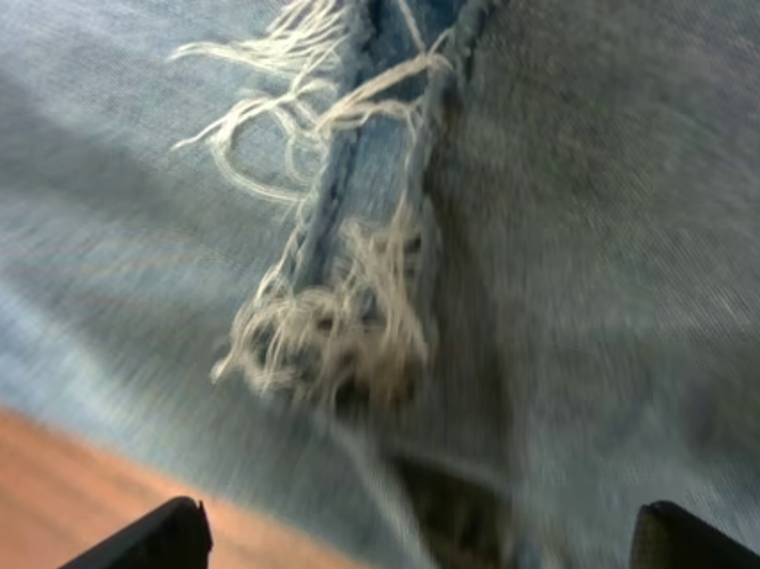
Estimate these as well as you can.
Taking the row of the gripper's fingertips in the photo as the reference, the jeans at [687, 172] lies above it.
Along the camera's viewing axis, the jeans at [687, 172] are 0.11 m out.
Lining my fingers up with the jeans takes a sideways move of 0.05 m to the right.
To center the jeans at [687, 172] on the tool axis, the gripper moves 0.05 m to the right and 0.05 m up.
